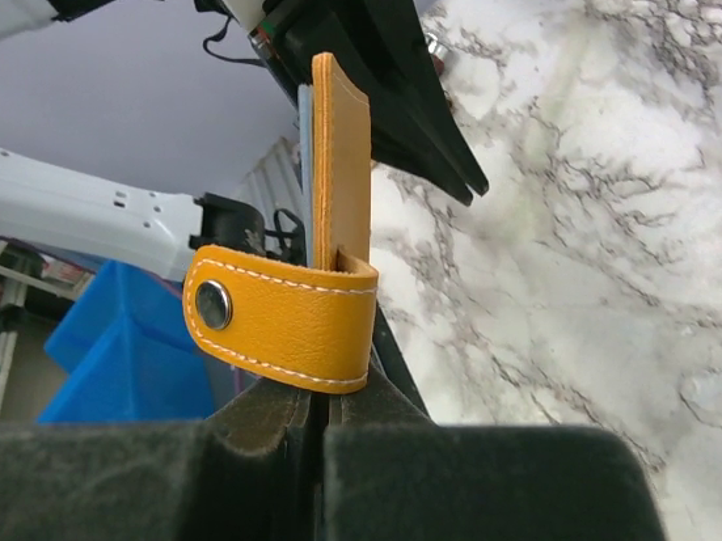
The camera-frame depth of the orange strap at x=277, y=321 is nine centimetres.
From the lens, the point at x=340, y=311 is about nine centimetres away.
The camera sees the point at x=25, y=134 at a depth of sixty-three centimetres.
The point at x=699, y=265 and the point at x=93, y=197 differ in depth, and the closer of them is the point at x=699, y=265.
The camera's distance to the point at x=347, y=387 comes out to nine centimetres.
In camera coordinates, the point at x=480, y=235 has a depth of forty-three centimetres.
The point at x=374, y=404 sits nine centimetres from the camera.
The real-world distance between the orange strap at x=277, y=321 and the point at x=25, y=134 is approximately seventy centimetres.
